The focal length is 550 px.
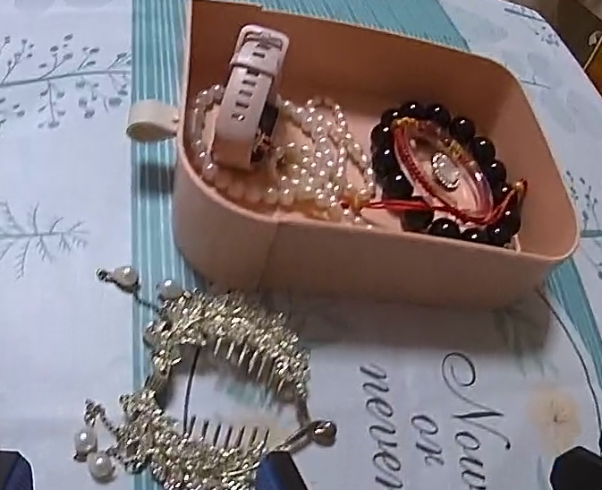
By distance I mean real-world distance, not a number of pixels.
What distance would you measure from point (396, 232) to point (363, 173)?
0.256 ft

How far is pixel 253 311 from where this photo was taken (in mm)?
198

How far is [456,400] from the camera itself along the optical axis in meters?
0.215

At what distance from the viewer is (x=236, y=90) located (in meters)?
0.207

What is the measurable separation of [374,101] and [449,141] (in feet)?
0.148

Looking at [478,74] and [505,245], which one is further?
[478,74]

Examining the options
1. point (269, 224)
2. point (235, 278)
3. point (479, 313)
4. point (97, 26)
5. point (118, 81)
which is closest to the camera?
point (269, 224)

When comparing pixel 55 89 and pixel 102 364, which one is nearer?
pixel 102 364

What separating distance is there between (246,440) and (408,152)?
145mm

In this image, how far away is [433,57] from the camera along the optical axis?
0.276 meters

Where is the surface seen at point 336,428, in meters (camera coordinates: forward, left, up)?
(0.191, -0.015, -0.065)

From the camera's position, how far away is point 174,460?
0.170 m

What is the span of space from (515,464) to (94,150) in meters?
0.231

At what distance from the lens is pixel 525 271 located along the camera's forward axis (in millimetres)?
214

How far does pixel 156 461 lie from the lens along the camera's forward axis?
0.168 meters

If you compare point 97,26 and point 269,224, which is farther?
point 97,26

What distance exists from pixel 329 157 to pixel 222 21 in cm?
8.2

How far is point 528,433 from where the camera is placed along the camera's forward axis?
0.216 meters

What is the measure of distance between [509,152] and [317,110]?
0.349 ft

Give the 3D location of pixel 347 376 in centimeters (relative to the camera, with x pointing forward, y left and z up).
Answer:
(20.8, -1.9, -4.9)

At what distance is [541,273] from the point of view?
217 mm

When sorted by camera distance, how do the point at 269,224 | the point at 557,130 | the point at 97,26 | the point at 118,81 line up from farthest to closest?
the point at 557,130 → the point at 97,26 → the point at 118,81 → the point at 269,224

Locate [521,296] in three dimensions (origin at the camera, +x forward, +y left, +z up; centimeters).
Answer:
(25.5, -11.0, -2.2)
